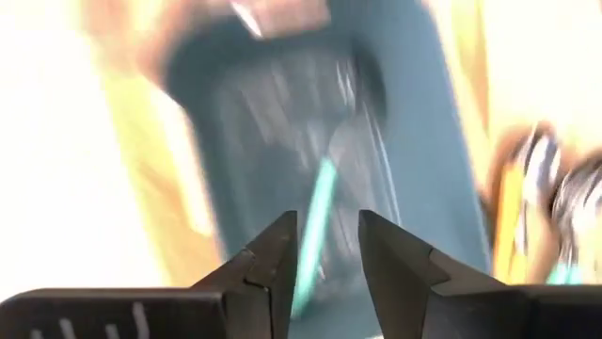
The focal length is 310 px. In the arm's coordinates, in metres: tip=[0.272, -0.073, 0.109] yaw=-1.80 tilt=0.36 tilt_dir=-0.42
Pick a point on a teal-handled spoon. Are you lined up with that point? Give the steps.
Teal-handled spoon: pixel (324, 184)
Spot straight below the gripper: (306, 198)
Error right in the image ≈ 0.014 m
Error up in the image ≈ 0.010 m
Image right, in the arm's axes = (cos(yaw), sin(yaw)) = (cos(-1.80), sin(-1.80)) = (-0.227, -0.974)
Image up, in the arm's axes = (-sin(yaw), cos(yaw)) = (0.974, -0.227)
Move = error right · image right + error up · image up = 0.014 · (-0.227, -0.974) + 0.010 · (0.974, -0.227) = (0.007, -0.016) m
New position = tip + move = (0.272, -0.073) + (0.007, -0.016) = (0.279, -0.089) m
Distance to move = √(0.007² + (-0.016)²) = 0.017 m
Lined up (within 0.02 m)? 0.017 < 0.02, so yes
